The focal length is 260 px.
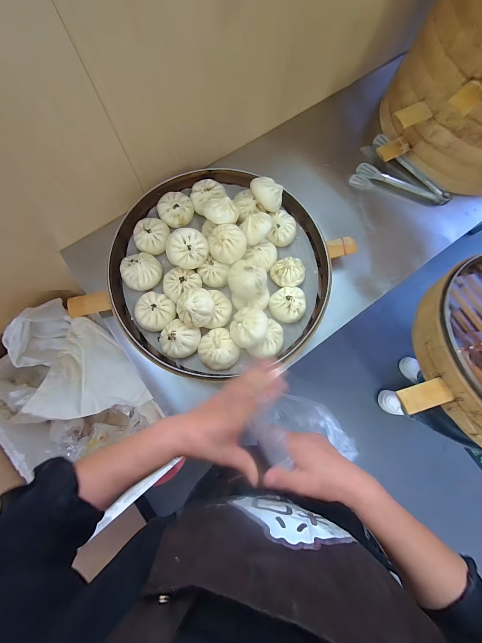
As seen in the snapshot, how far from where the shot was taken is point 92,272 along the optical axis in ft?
2.304

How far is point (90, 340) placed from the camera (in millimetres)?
812

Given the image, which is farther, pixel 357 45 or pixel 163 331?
pixel 357 45

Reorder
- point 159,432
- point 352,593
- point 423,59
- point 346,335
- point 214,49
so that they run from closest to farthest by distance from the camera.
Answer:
point 352,593
point 159,432
point 214,49
point 423,59
point 346,335

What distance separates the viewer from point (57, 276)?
0.778m

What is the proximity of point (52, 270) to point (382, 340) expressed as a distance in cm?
154.9

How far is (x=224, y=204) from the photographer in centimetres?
57.3

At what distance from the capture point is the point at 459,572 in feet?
0.939

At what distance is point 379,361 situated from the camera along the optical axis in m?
1.450

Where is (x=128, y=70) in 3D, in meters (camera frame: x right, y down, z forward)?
(-0.196, -0.435, 0.444)

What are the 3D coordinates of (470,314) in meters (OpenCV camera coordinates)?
(0.539, -0.016, 0.601)

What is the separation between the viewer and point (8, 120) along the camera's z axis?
1.319 feet

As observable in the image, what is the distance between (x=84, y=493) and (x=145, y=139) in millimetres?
655

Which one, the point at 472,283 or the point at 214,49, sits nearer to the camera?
the point at 214,49

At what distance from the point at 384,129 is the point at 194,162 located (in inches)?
23.86

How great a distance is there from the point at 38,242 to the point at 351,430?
163.5 centimetres

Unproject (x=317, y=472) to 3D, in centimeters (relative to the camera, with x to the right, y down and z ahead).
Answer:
(10.1, 19.7, 33.5)

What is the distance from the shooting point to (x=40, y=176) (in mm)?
514

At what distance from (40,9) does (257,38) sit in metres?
0.380

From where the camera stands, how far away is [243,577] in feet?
0.687

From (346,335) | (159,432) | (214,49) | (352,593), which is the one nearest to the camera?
(352,593)

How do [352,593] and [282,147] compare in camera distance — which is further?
[282,147]

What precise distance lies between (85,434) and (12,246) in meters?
0.630
